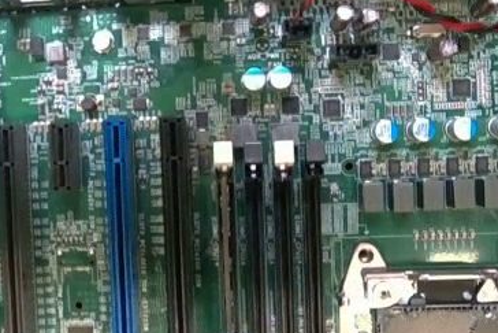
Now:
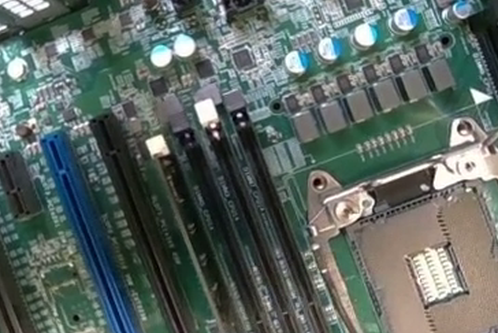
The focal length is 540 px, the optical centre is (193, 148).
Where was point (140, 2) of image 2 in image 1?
[249, 16]
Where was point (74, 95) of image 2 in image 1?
[151, 86]
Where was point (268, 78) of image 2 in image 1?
[350, 136]
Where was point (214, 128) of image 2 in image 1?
[283, 169]
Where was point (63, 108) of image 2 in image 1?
[135, 96]
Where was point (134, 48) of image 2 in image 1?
[227, 60]
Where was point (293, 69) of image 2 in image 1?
[381, 137]
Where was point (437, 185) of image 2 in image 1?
[480, 298]
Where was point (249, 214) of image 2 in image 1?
[287, 264]
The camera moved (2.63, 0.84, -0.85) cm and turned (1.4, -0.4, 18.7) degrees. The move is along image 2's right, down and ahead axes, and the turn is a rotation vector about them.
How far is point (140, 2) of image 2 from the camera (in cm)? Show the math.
Same point in image 1: (249, 16)
Lens distortion: small
Without the rotation = (249, 16) rotated by (-1.4, 0.4, -18.7) degrees = (209, 18)
Parallax in x = 209 - 140 = 69 px
Pixels from centre = 209 - 193 = 16 px
Depth = (focal length * move right - pixels from centre * move ahead) / parallax = (540 * 2.63 - 16 * (-0.85)) / 69 = (1420.2 - (-13.6)) / 69 = 1433.8 / 69 = 20.8 cm
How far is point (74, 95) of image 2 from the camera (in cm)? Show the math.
Same point in image 1: (151, 86)
Lens distortion: small
Without the rotation = (151, 86) rotated by (-1.4, 0.4, -18.7) degrees = (139, 115)
Parallax in x = 139 - 74 = 65 px
Pixels from centre = 139 - 193 = -54 px
Depth = (focal length * move right - pixels from centre * move ahead) / parallax = (540 * 2.63 - (-54) * (-0.85)) / 65 = (1420.2 - 45.9) / 65 = 1374.3 / 65 = 21.1 cm
